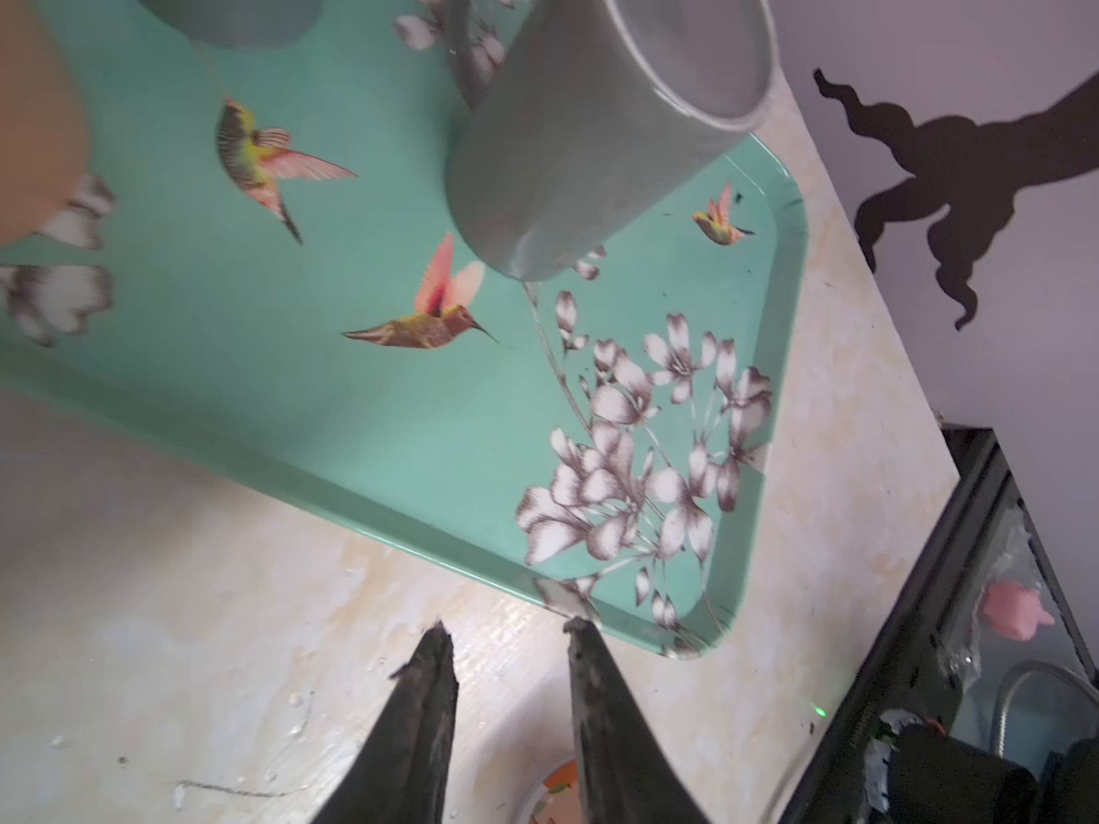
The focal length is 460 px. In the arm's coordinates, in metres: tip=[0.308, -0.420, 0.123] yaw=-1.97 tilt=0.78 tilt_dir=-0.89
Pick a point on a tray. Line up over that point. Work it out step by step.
Tray: pixel (437, 448)
Where the gripper would land: (390, 575)
Gap right in the picture ≈ 0.017 m
Gap up in the picture ≈ 0.050 m
Picture right, in the arm's axes = (cos(yaw), sin(yaw)) = (cos(-1.97), sin(-1.97)) = (-0.389, -0.921)
Picture up, in the arm's axes = (-sin(yaw), cos(yaw)) = (0.921, -0.389)
Move = gap right * picture right + gap up * picture up = 0.017 * (-0.389, -0.921) + 0.050 * (0.921, -0.389) = (0.039, -0.035) m
Target = tip + move = (0.308, -0.420) + (0.039, -0.035) = (0.347, -0.455) m
Length of the move = sqrt(0.039^2 + (-0.035)^2) = 0.052 m
Lined up to begin with (within 0.02 m)? 0.052 >= 0.02, so no
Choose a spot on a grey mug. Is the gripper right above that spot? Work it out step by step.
Grey mug: pixel (629, 90)
Where the gripper would land: (390, 575)
Gap right in the picture ≈ 0.036 m
Gap up in the picture ≈ 0.134 m
Picture right, in the arm's axes = (cos(yaw), sin(yaw)) = (cos(-1.97), sin(-1.97)) = (-0.389, -0.921)
Picture up, in the arm's axes = (-sin(yaw), cos(yaw)) = (0.921, -0.389)
Move = gap right * picture right + gap up * picture up = 0.036 * (-0.389, -0.921) + 0.134 * (0.921, -0.389) = (0.109, -0.085) m
Target = tip + move = (0.308, -0.420) + (0.109, -0.085) = (0.417, -0.505) m
Length of the move = sqrt(0.109^2 + (-0.085)^2) = 0.138 m
Lined up (within 0.02 m)? 0.138 >= 0.02, so no
